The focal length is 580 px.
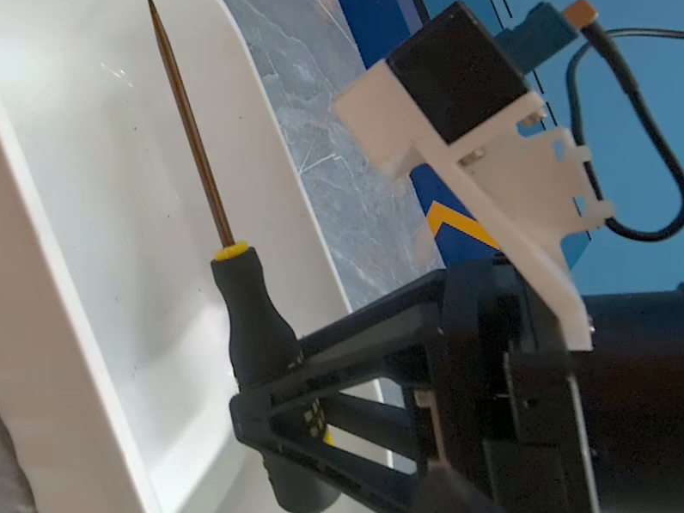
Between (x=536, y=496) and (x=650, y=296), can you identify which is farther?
(x=650, y=296)

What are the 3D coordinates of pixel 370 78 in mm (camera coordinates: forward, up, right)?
(188, 52, 8)

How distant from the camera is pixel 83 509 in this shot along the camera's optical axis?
0.532ft

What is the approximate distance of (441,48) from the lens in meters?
0.18

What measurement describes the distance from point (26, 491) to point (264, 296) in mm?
106

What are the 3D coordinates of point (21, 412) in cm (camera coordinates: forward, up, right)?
(16.2, -4.6, -9.6)

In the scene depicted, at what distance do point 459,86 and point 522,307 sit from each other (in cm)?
6.2

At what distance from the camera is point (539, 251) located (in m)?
0.19

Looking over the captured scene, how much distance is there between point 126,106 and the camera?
0.27m

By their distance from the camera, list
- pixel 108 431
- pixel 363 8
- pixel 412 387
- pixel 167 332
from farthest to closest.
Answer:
pixel 363 8
pixel 167 332
pixel 412 387
pixel 108 431

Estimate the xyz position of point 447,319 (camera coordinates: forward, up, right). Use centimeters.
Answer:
(19.3, -1.6, 2.7)

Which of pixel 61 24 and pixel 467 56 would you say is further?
pixel 61 24

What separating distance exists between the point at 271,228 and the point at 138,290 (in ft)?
0.25

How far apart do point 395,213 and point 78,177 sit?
44.3 cm

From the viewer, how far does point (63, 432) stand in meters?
0.15

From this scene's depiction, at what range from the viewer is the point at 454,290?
209mm

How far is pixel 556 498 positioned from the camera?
0.570ft

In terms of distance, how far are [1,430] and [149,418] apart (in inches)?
2.98

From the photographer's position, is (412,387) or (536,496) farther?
(412,387)

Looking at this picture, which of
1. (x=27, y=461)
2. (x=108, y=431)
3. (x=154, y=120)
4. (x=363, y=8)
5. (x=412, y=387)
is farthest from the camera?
(x=363, y=8)

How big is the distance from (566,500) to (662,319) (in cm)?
5.7

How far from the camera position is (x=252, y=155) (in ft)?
0.94

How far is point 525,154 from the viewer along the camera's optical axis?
0.19 m
